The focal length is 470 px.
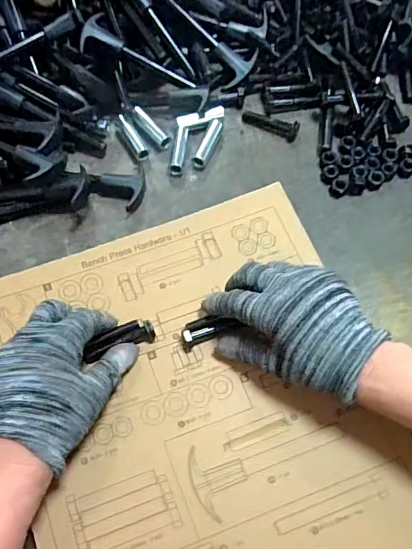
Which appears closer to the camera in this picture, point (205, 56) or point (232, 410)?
point (232, 410)

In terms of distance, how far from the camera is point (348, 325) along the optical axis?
335mm

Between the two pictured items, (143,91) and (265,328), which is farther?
(143,91)

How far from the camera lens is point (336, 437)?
360 millimetres

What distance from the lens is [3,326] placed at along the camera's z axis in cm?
39.8

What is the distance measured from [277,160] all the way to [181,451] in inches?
12.17

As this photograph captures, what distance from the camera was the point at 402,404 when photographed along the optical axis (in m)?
0.306

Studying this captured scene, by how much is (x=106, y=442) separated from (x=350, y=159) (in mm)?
359

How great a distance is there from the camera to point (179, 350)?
15.44 inches

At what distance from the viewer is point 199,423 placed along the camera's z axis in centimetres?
36.3

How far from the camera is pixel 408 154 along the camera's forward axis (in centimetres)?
49.4

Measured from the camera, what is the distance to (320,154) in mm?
501

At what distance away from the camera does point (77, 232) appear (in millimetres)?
461

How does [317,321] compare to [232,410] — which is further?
[232,410]

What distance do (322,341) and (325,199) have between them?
19.6 centimetres

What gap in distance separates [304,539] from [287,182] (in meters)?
0.330

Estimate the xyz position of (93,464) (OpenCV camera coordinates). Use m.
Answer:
(-0.088, 0.149, 0.344)

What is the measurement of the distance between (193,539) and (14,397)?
167mm

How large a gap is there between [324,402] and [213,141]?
0.288 meters

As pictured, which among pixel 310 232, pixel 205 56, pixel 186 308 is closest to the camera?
pixel 186 308

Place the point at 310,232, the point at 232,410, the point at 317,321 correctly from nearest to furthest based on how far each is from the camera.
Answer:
the point at 317,321 < the point at 232,410 < the point at 310,232

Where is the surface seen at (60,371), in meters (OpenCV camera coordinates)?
(-0.102, 0.069, 0.317)

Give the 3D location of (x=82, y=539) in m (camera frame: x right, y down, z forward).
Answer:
(-0.092, 0.196, 0.318)
